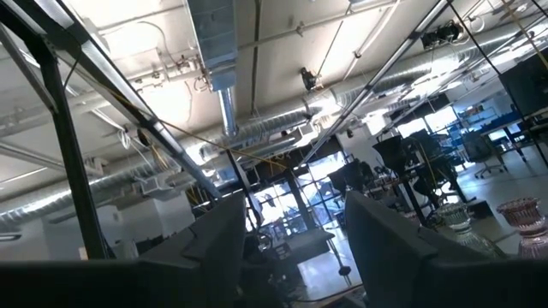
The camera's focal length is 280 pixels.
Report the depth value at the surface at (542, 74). Close to 2000 millimeters.
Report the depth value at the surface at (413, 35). Close to 2990 millimeters.
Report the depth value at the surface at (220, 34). Close to 2470 millimeters.
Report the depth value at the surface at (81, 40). Close to 1491 millimeters.
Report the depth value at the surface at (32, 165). Close to 3878 millimeters.
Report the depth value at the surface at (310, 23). Close to 3321 millimeters.
